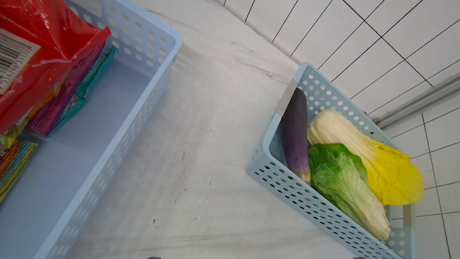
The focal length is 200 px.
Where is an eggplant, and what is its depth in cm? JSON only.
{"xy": [294, 118], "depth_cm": 33.1}
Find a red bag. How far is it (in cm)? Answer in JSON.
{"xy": [38, 38], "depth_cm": 15.5}
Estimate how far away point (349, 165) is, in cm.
28.6
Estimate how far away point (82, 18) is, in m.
0.24
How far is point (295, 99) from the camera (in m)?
0.35
